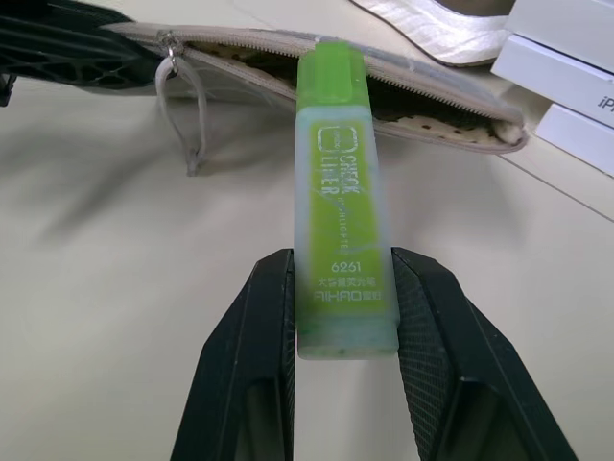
Q: gripper aperture needed for the light-green highlighter located at (339, 193), in centimeters? A rough figure will do. Format: JSON
A: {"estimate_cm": 2}
